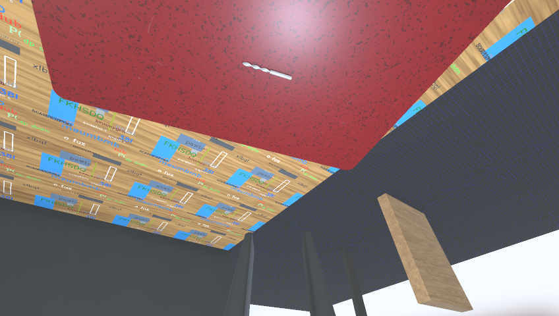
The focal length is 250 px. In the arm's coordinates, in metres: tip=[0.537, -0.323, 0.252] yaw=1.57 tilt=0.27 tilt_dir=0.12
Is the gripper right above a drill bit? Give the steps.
Drill bit: pixel (266, 70)
Going straight down, the gripper lands at: (264, 13)
Gap right in the picture ≈ -0.002 m
Gap up in the picture ≈ -0.072 m
Picture right, in the arm's axes = (cos(yaw), sin(yaw)) = (cos(1.57), sin(1.57)) = (0.001, 1.000)
Picture up, in the arm's axes = (-sin(yaw), cos(yaw)) = (-1.000, 0.001)
Move = gap right × picture right + gap up × picture up = -0.002 × (0.001, 1.000) + (-0.072) × (-1.000, 0.001) = (0.072, -0.002) m
Goal = tip + move = (0.537, -0.323) + (0.072, -0.002) = (0.609, -0.325) m
Length of the move = √(0.072² + (-0.002)²) = 0.072 m
Lined up (within 0.02 m)? 0.072 ≥ 0.02, so no
